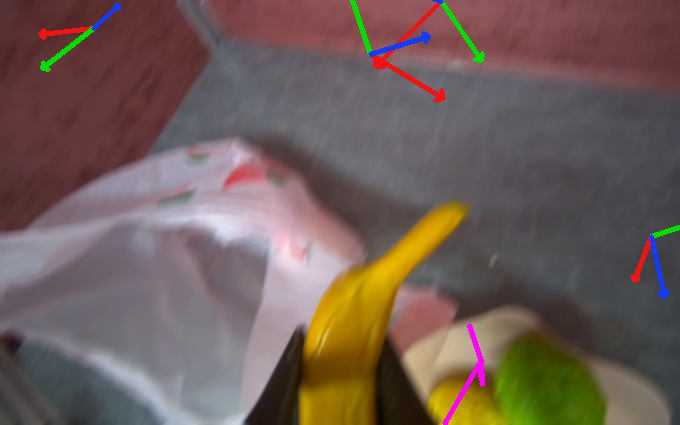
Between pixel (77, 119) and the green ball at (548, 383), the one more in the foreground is the green ball at (548, 383).
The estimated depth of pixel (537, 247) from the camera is 292 millimeters.
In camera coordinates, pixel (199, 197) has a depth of 259 millimeters.
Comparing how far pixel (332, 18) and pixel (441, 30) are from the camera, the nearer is pixel (441, 30).
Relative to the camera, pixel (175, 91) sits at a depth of 580 millimeters.
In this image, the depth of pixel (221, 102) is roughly 513 millimeters.
